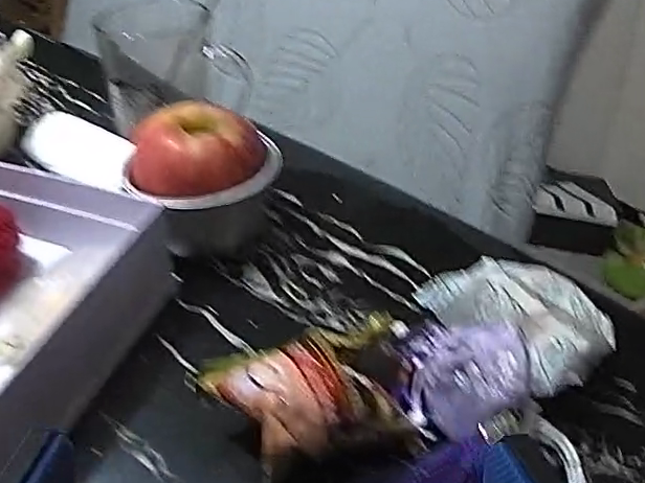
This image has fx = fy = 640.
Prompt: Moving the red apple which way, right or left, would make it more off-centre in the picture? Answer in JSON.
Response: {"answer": "left"}

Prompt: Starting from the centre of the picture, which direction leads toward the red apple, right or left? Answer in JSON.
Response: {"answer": "left"}

